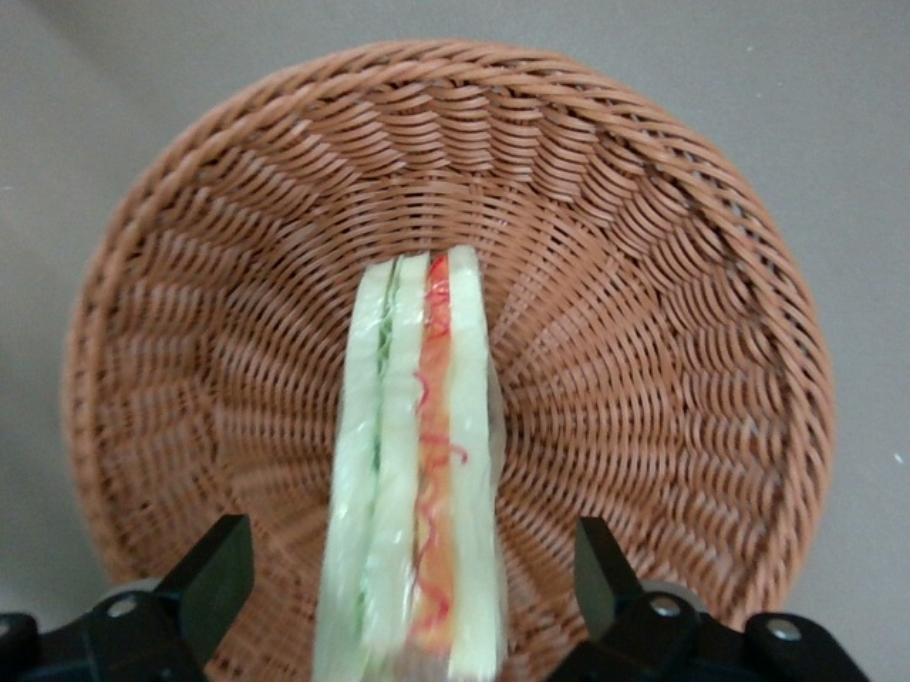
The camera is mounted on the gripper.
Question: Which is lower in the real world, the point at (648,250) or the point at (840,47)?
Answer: The point at (840,47) is lower.

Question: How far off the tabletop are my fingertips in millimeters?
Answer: I'd estimate 104 mm.

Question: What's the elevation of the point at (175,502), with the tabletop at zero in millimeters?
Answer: It's 30 mm up.

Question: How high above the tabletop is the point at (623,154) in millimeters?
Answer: It's 49 mm up.

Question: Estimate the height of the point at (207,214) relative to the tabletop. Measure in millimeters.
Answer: It's 40 mm up.

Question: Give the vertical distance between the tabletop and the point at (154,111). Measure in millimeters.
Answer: It's 0 mm up.

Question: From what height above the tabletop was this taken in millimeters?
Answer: The camera is at 255 mm.

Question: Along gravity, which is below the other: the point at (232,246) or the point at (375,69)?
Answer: It's the point at (232,246).

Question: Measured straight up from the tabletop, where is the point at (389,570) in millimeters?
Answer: It's 117 mm up.

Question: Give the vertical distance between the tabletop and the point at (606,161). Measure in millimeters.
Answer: It's 39 mm up.

